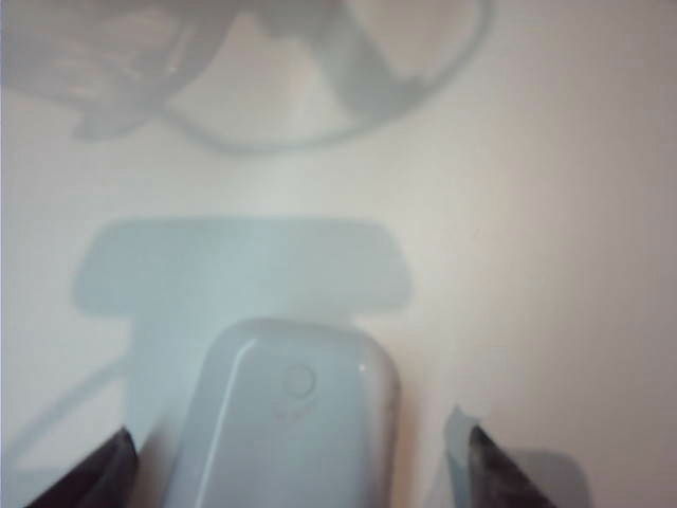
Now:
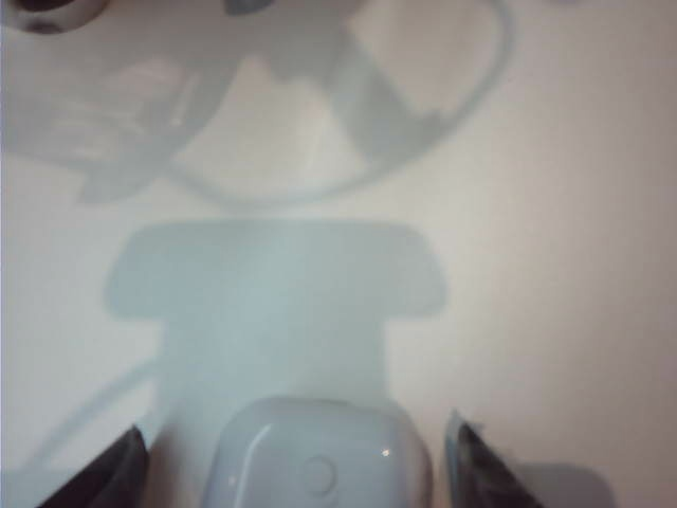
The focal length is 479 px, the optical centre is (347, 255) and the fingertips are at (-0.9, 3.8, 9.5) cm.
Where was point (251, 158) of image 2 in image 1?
[242, 109]
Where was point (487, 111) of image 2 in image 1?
[464, 83]
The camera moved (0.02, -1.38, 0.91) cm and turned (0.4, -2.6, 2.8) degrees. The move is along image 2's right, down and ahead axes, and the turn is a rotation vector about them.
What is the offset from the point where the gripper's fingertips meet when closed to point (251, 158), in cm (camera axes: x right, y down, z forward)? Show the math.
In image 1: (242, 109)
Lens distortion: small
Without the rotation = (242, 109) rotated by (-0.4, 2.6, -2.8) degrees = (258, 119)
Parallax in y = 119 − 158 = -39 px
Pixels from centre = 119 − 255 = -136 px
Depth = (focal length × move down − pixels from centre × move ahead) / parallax = (479 × (-1.38) − (-136) × 0.91) / (-39) = (-661.02 − (-123.76)) / (-39) = -537.26 / (-39) = 13.8 cm
Right of the camera = (x − centre x) × depth / focal length = (251 − 347) × 13.8 / 479 = -2.8 cm
Down from the camera = (y − centre y) × depth / focal length = (158 − 255) × 13.8 / 479 = -2.8 cm
Offset = (right, down, depth) − fingertips = (-2.8, -2.8, 13.8) − (-0.9, 3.8, 9.5) = (-1.9, -6.6, 4.3) cm
Would the fingertips close on that exact spot? no
